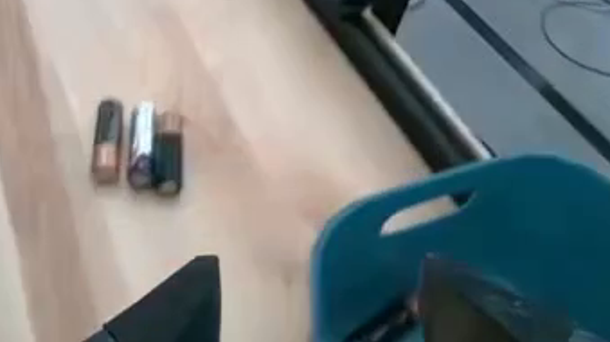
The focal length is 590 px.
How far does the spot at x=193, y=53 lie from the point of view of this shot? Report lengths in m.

0.373 metres.

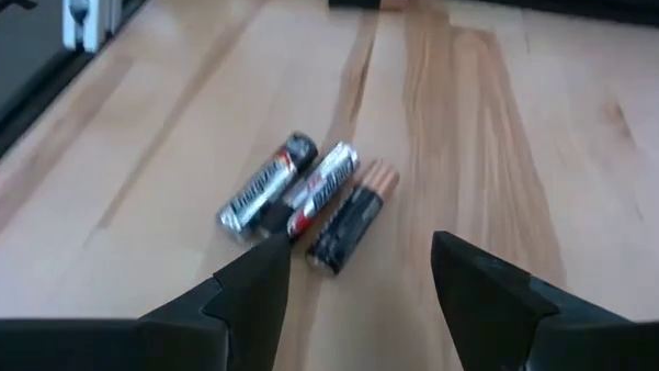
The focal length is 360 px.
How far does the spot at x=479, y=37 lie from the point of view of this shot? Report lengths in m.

0.210 metres.

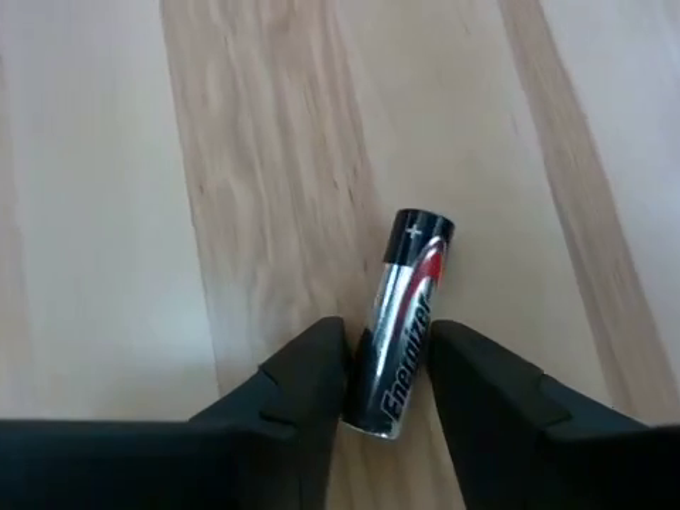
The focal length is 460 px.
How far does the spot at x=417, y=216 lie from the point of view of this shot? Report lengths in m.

0.089 metres.

